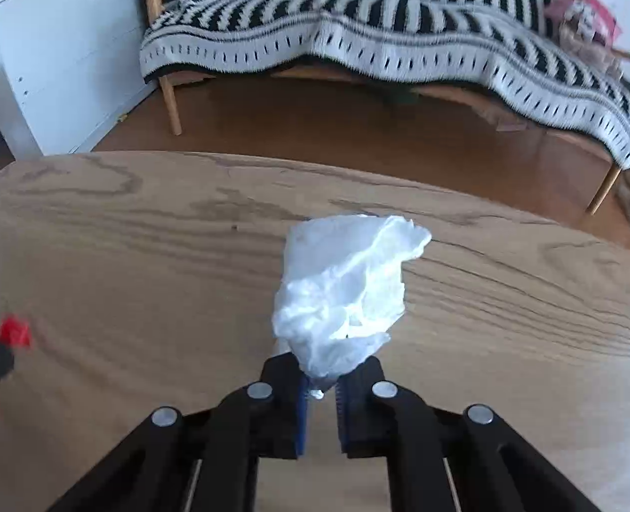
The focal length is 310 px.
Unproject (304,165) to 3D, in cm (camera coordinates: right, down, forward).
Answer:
(-0.7, -6.5, 21.5)

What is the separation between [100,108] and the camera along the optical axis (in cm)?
106.0

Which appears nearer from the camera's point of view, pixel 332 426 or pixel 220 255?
pixel 332 426

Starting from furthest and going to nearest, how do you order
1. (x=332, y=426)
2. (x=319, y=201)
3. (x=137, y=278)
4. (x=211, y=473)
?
1. (x=319, y=201)
2. (x=137, y=278)
3. (x=332, y=426)
4. (x=211, y=473)

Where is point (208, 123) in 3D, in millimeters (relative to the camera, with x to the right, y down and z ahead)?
(-445, -548, 1139)

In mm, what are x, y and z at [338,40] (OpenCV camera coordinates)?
(52, -520, 606)

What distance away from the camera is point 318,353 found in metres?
0.084

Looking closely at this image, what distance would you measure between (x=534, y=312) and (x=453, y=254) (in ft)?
0.204

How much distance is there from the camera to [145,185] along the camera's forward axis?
8.36 inches

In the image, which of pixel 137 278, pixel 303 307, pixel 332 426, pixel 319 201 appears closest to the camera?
pixel 303 307

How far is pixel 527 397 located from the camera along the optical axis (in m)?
0.116

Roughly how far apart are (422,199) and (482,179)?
0.883 m

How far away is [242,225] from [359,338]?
0.120 m

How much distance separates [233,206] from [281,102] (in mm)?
1210

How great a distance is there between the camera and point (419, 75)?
2.073 feet

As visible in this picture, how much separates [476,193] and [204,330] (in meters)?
0.936

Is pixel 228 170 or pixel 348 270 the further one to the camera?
pixel 228 170

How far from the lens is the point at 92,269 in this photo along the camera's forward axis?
167 mm

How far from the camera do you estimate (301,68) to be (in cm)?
70.1

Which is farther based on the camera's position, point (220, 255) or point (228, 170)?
point (228, 170)

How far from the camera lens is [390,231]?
10.0cm

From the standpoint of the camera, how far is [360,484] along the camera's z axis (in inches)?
3.99

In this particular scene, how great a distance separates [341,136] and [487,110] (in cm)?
52.9
